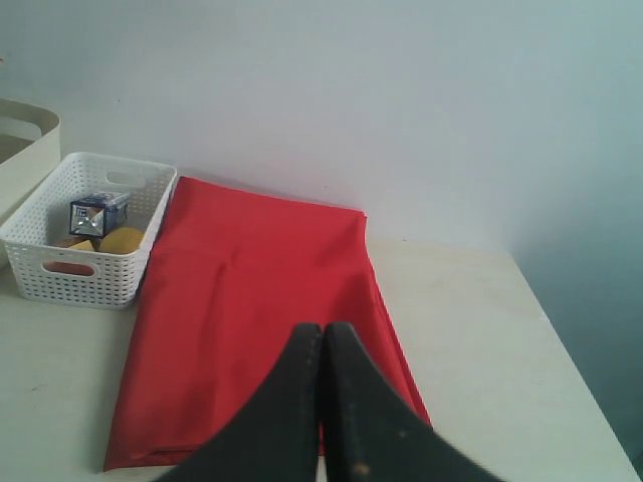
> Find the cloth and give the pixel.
x=260, y=301
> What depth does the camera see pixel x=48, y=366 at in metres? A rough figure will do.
0.51 meters
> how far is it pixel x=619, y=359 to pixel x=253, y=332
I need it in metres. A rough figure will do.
0.79 meters
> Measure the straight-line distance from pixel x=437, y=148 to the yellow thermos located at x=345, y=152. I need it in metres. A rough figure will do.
No yellow thermos in view
